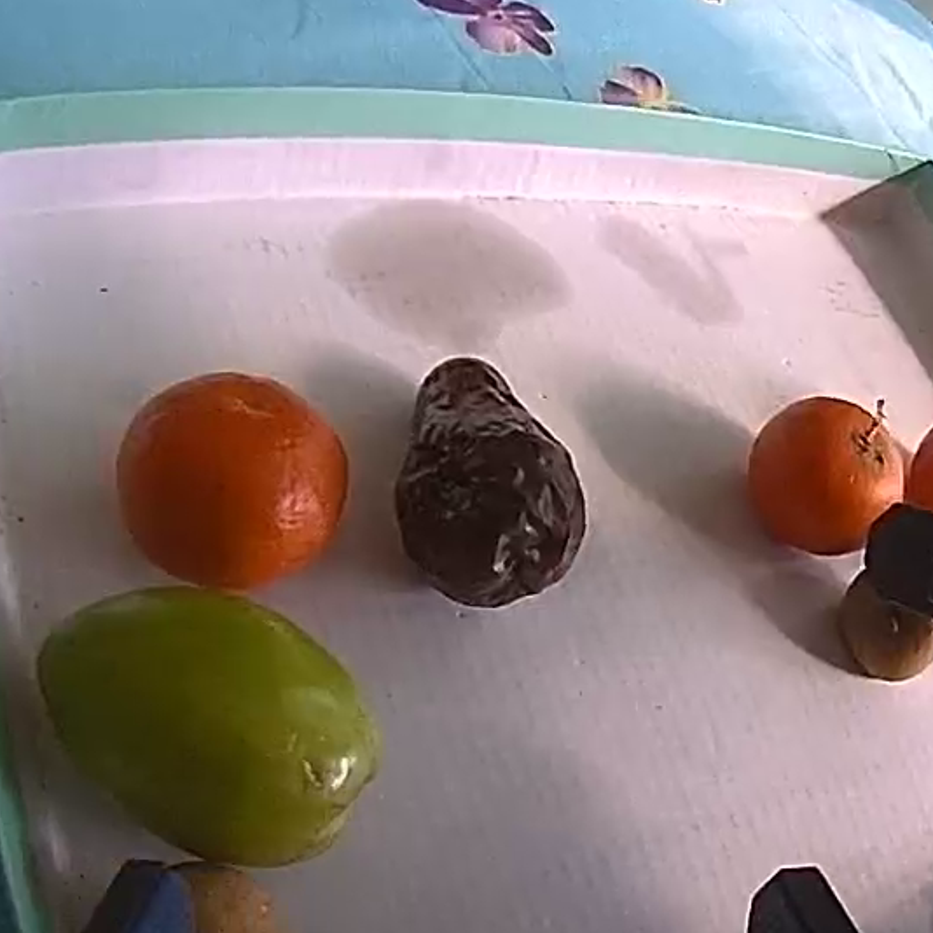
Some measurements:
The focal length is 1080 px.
> Ranked by vertical place in the image, with rank 1 nearest the top edge, which of the green fruit at (x=224, y=724) or the dark fruit at (x=486, y=495) has the higher-numbered rank? Answer in JSON.
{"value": "the green fruit"}
> If the image were flipped so that up becomes down, which side of the green fruit at (x=224, y=724) would the dark fruit at (x=486, y=495) be on, left or right? Answer in JSON.
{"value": "right"}
> Suppose a robot drags the green fruit at (x=224, y=724) a little to the right. Relative to the image, is that away from the centre or toward the centre? Answer in JSON.
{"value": "toward the centre"}
> If your eyes travel down the frame, which of the dark fruit at (x=486, y=495) or the green fruit at (x=224, y=724) is the final one they meet? Answer in JSON.
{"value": "the green fruit"}
